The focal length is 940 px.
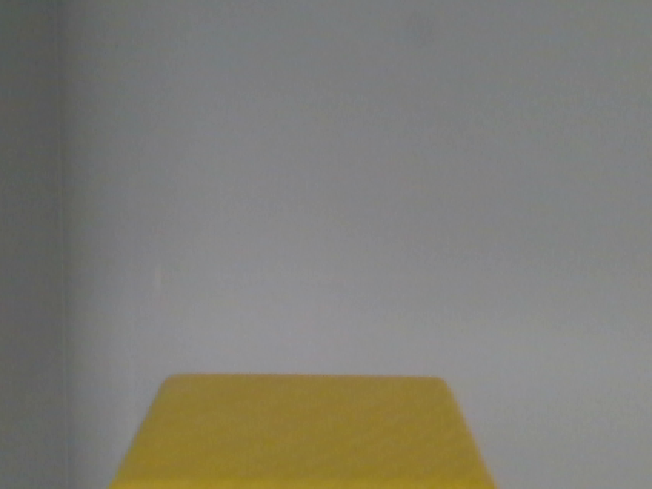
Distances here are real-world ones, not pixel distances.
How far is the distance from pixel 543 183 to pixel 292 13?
12.7 cm

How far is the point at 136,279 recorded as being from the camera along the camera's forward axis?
1.316 ft

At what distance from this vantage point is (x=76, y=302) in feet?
1.302

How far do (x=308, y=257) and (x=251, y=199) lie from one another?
0.035 m

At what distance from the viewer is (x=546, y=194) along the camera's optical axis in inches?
15.71

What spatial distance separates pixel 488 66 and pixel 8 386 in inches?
8.99

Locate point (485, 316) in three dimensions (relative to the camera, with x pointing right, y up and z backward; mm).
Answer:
(68, -31, -406)

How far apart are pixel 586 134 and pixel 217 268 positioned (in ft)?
0.542

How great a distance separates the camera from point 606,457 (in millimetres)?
415

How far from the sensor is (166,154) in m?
0.395

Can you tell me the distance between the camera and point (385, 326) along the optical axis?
406 mm

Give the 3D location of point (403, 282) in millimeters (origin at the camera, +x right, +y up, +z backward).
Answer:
(33, -16, -404)

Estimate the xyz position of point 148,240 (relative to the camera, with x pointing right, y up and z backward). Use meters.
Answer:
(-0.076, 0.002, -0.399)

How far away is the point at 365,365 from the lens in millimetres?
408

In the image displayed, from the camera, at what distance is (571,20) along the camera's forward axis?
38.9cm

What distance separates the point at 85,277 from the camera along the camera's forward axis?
39.7 centimetres

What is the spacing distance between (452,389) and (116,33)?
208 millimetres

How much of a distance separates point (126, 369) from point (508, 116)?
195 millimetres
